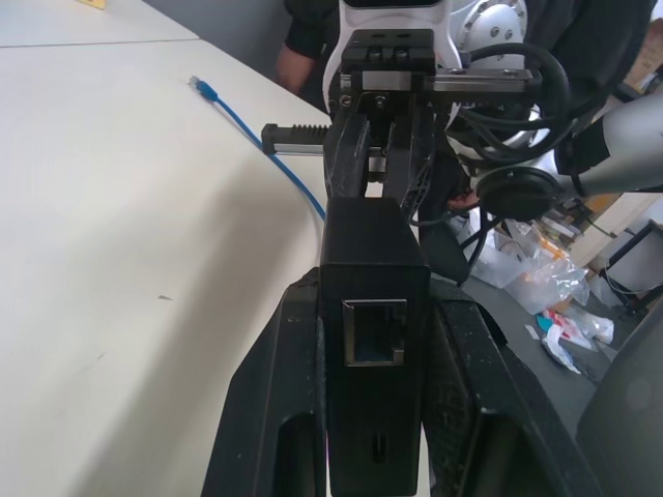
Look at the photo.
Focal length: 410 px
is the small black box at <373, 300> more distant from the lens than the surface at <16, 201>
No.

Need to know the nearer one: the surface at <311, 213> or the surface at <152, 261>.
surface at <152, 261>

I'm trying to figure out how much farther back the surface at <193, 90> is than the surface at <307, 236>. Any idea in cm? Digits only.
12.7

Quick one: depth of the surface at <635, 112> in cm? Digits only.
30.8

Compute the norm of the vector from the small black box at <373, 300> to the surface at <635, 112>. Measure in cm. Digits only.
34.1

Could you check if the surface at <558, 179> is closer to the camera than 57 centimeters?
Yes.

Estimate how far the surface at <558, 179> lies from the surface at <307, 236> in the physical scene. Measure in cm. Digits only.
21.5

